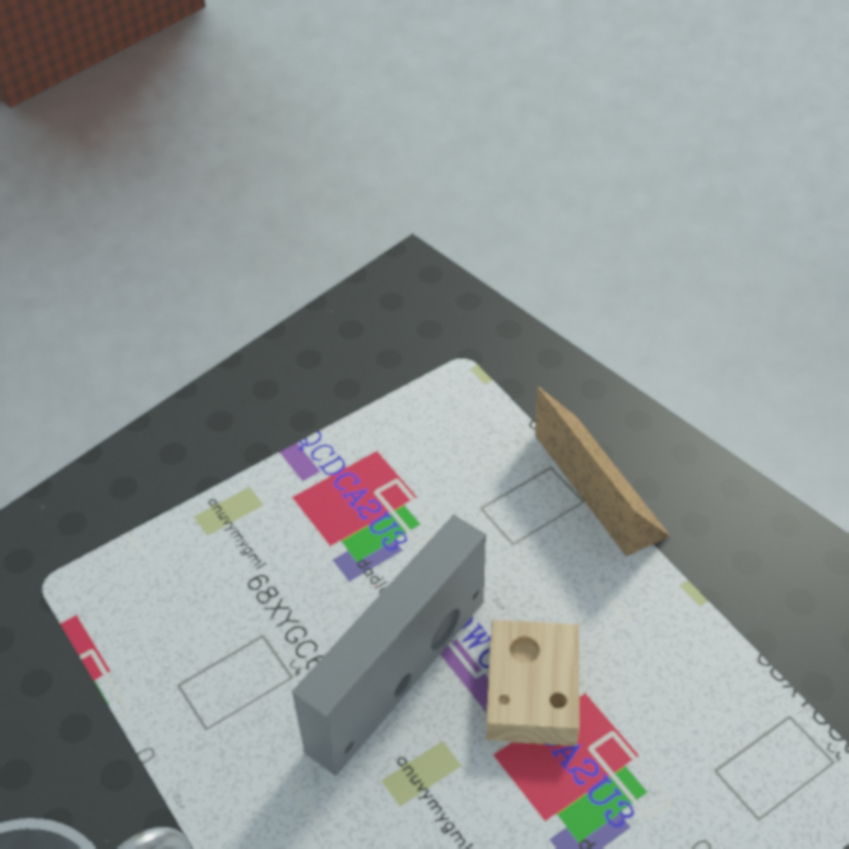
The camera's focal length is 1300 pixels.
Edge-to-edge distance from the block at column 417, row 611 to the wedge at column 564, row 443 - 0.087 m
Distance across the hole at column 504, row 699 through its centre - 0.006 m
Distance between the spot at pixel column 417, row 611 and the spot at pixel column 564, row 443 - 0.168 m
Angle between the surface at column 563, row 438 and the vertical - 0 deg
